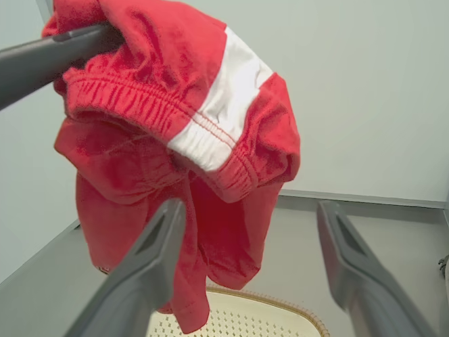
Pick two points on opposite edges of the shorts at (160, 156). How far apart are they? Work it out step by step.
Actual span: about 11.0 cm
Edges: (74, 166), (299, 140)
Span in pixels = sqrt((299 - 74)^2 + (166 - 140)^2) = 226 px
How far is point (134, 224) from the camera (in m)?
0.18
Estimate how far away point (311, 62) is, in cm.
73.2
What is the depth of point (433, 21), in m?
0.62
